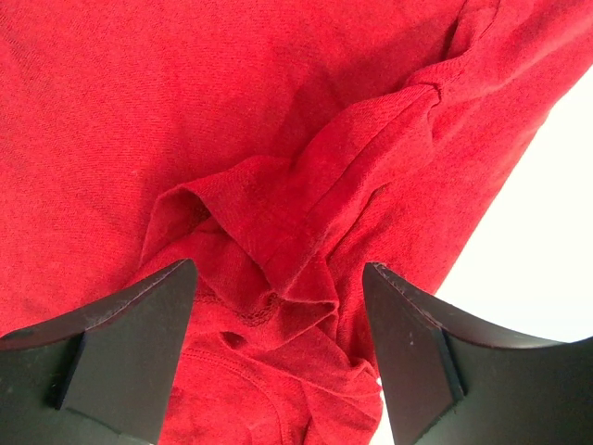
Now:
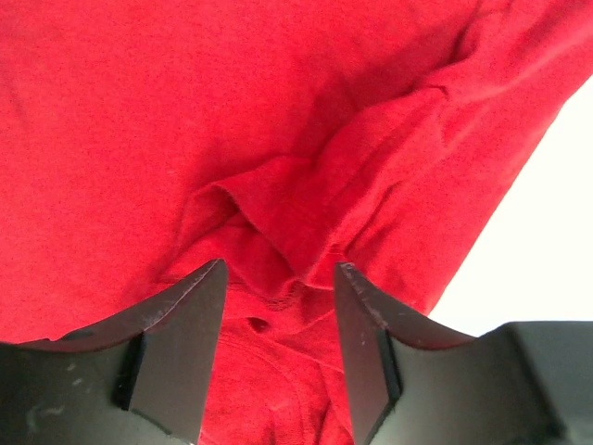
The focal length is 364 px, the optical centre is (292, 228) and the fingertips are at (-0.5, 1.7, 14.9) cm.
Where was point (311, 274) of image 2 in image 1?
[290, 286]
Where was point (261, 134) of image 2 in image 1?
[235, 132]
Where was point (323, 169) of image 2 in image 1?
[304, 170]
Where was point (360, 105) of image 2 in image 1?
[345, 101]
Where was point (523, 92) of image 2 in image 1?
[516, 91]
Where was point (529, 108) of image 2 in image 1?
[520, 108]
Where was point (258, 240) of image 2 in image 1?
[231, 248]
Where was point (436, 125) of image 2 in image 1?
[426, 125]
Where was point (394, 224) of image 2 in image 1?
[378, 231]
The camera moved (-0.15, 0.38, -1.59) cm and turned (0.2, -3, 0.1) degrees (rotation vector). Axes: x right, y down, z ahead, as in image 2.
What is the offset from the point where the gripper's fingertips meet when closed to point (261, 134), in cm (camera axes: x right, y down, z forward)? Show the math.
Same point in image 1: (235, 132)
Lens distortion: small
Without the rotation = (235, 132) rotated by (-0.2, 3, -0.1) degrees = (254, 134)
Shift in x = 254 − 261 = -7 px, too small to triangulate
Estimated depth ≈ 18.0 cm
Right of the camera = (x − centre x) × depth / focal length = (261 − 292) × 18.0 / 364 = -1.5 cm
Down from the camera = (y − centre y) × depth / focal length = (134 − 228) × 18.0 / 364 = -4.6 cm
From the fingertips = (right, down, depth) − fingertips = (-1.5, -4.6, 18.0) − (-0.5, 1.7, 14.9) = (-1.0, -6.3, 3.1) cm
Between the fingers? no
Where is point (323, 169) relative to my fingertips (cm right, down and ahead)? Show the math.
Same point in image 1: (304, 170)
Lens distortion: small
Without the rotation = (304, 170) rotated by (-0.2, 3, -0.1) degrees = (323, 171)
Shift in y = 171 − 169 = 2 px, too small to triangulate
Estimated depth ≈ 17.4 cm
Right of the camera = (x − centre x) × depth / focal length = (323 − 292) × 17.4 / 364 = 1.5 cm
Down from the camera = (y − centre y) × depth / focal length = (169 − 228) × 17.4 / 364 = -2.8 cm
From the fingertips = (right, down, depth) − fingertips = (1.5, -2.8, 17.4) − (-0.5, 1.7, 14.9) = (2.0, -4.5, 2.5) cm
Between the fingers? no
